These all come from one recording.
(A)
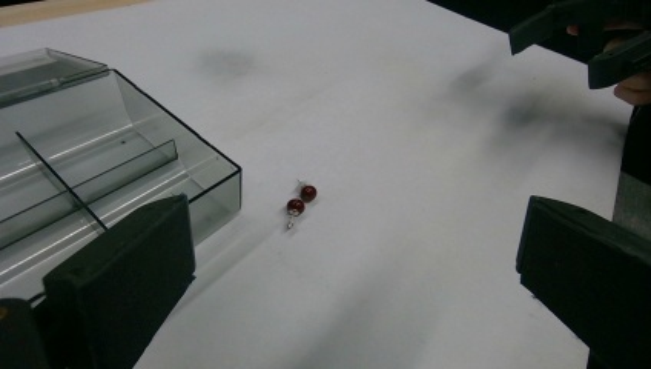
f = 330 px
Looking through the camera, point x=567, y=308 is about 0.071 meters away.
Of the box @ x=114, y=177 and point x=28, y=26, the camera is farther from point x=28, y=26.
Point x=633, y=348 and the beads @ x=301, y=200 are 0.171 meters apart.
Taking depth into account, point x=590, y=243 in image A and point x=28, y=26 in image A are 0.431 meters apart.
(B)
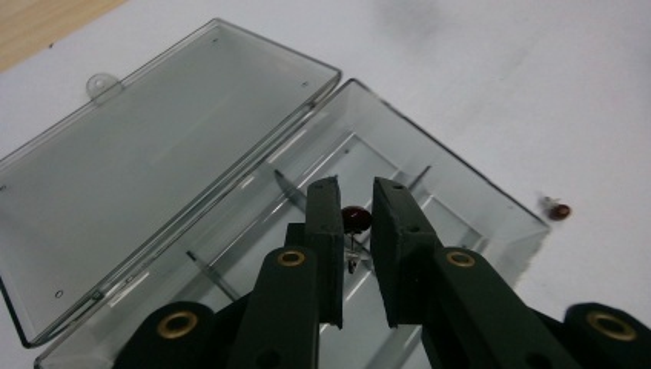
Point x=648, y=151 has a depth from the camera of 0.228 meters.
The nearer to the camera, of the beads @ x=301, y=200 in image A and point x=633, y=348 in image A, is point x=633, y=348 in image A.
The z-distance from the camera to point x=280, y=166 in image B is 0.183 meters.
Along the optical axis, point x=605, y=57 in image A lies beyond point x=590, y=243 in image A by 0.151 meters.
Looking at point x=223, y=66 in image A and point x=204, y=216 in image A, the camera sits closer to point x=204, y=216 in image A.
